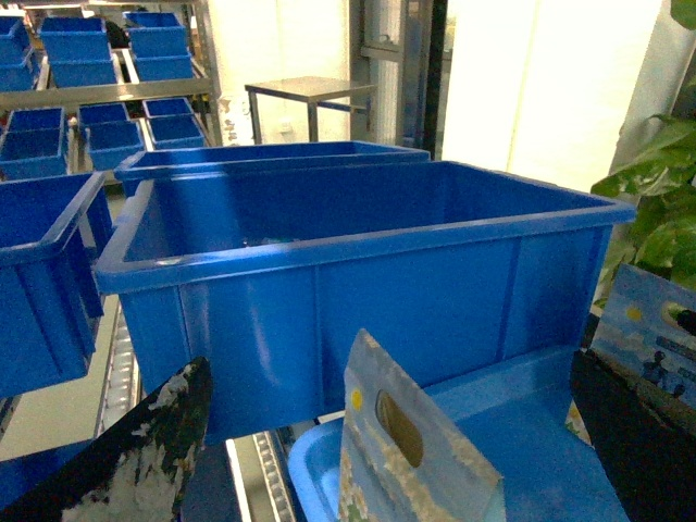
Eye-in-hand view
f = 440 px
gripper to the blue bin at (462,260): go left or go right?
right
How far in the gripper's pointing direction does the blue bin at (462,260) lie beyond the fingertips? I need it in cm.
approx. 25.2 cm
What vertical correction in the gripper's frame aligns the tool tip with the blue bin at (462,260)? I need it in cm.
down 11.5 cm
